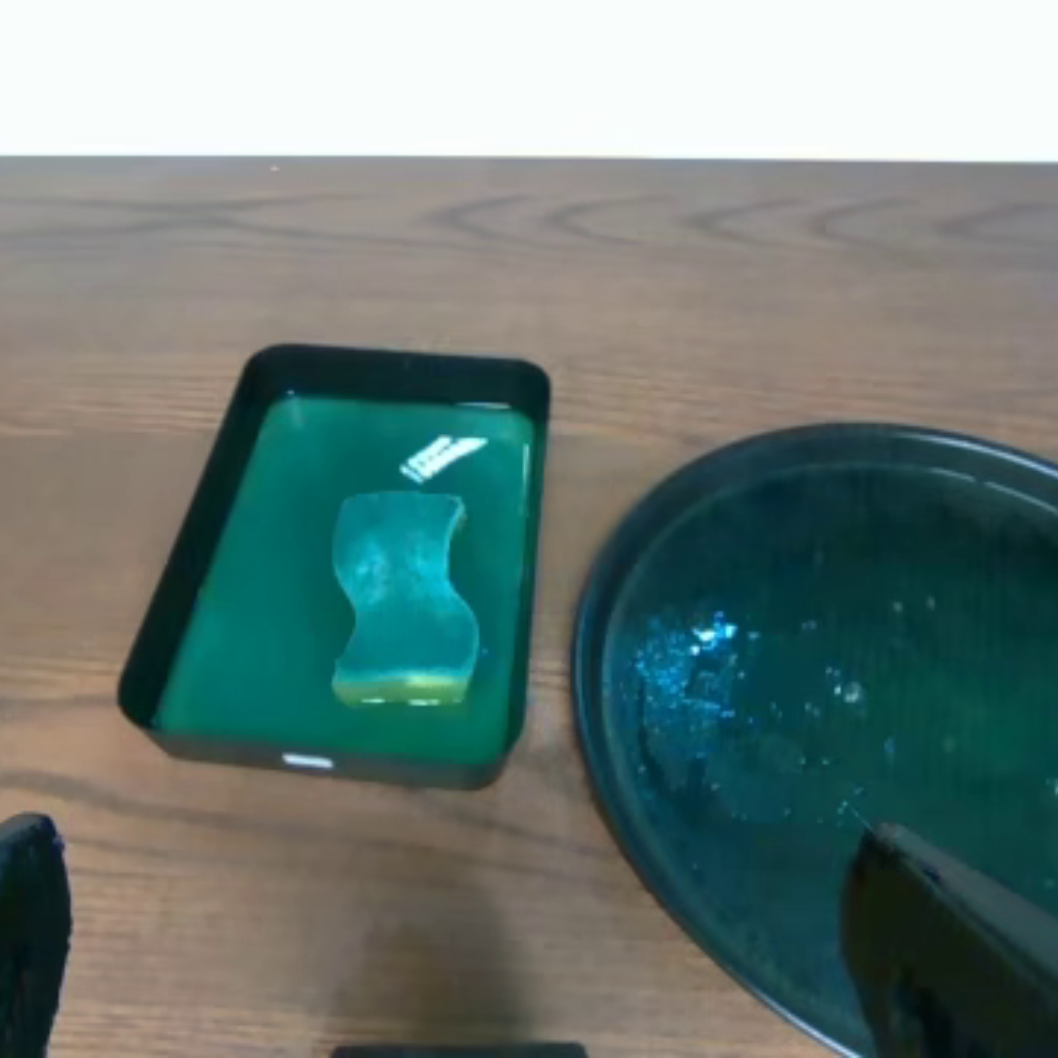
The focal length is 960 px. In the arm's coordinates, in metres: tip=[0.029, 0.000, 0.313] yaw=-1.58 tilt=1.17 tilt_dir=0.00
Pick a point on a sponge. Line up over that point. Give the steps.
Sponge: pixel (407, 662)
Spot straight below the gripper: below the picture
Offset right in the picture ≈ -0.027 m
Offset up in the picture ≈ 0.212 m
Picture right, in the arm's axes = (cos(yaw), sin(yaw)) = (cos(-1.58), sin(-1.58)) = (-0.009, -1.000)
Picture up, in the arm's axes = (-sin(yaw), cos(yaw)) = (1.000, -0.009)
Move = offset right * picture right + offset up * picture up = -0.027 * (-0.009, -1.000) + 0.212 * (1.000, -0.009) = (0.212, 0.025) m
New position = tip + move = (0.029, 0.000) + (0.212, 0.025) = (0.241, 0.025) m
Distance to move = sqrt(0.212^2 + 0.025^2) = 0.213 m
Lined up already (within 0.02 m)? 0.213 >= 0.02, so no
